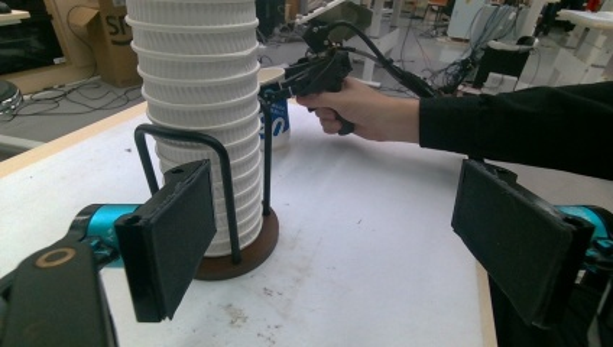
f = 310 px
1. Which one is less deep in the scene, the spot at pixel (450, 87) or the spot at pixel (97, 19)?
The spot at pixel (97, 19) is closer to the camera.
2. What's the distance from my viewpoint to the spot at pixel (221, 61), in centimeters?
The camera is 18 cm from the spot at pixel (221, 61).
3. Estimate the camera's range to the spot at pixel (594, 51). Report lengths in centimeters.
About 217 cm from the camera.
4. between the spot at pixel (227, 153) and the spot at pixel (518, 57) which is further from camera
The spot at pixel (518, 57) is the more distant one.
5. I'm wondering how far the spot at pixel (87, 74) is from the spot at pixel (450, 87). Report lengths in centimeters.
Straight line: 291 cm.
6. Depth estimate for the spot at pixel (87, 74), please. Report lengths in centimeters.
241 cm or so.
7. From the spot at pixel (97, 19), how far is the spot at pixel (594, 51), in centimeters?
It's about 341 cm.
